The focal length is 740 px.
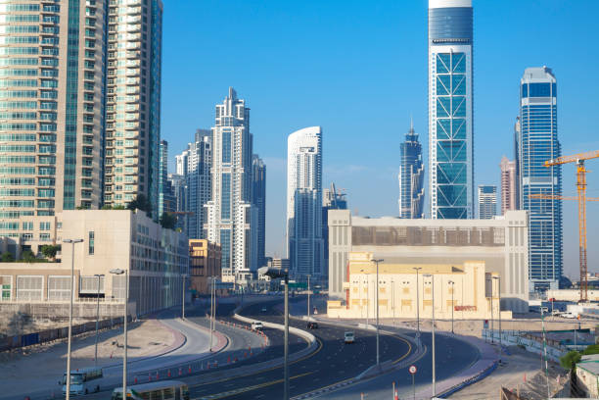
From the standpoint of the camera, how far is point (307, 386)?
70938 mm

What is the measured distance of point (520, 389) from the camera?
73.2 meters

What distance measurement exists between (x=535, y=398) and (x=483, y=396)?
22.9 ft

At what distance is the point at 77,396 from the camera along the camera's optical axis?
67.2 metres

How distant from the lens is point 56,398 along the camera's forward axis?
66.2 metres

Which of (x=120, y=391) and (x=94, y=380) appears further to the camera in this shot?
(x=94, y=380)

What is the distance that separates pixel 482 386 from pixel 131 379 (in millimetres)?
35646

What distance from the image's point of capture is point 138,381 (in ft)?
242

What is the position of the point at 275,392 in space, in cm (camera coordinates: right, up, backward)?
(-219, -1755, -6719)

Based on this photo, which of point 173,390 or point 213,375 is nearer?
point 173,390

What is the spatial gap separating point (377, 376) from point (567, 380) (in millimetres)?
20511

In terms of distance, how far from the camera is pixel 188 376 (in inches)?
2992

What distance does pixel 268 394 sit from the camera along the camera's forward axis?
66062 millimetres

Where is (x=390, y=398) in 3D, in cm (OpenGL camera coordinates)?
(802, -1756, -6525)

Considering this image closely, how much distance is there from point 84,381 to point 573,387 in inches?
1977

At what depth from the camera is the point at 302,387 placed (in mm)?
70312

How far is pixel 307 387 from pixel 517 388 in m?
20.3

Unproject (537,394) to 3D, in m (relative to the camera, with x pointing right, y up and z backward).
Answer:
(23.66, -19.29, -73.12)

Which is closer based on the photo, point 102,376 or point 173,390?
point 173,390

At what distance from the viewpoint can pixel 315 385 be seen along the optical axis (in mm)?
71625

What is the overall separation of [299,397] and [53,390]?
23395 millimetres
